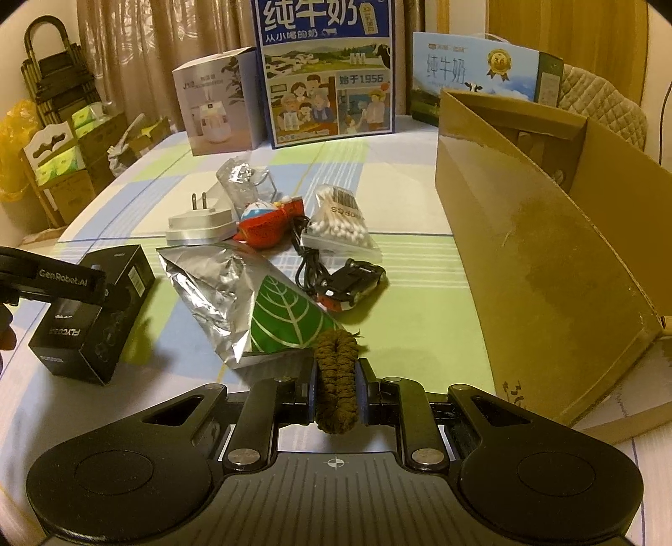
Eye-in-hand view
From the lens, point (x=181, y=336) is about 0.234 m away.
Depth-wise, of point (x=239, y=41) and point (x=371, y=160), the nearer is point (x=371, y=160).
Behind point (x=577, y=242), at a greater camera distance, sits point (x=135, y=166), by 0.461 m.
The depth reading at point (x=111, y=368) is 0.204 m.
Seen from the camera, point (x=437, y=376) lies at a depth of 0.197 m.
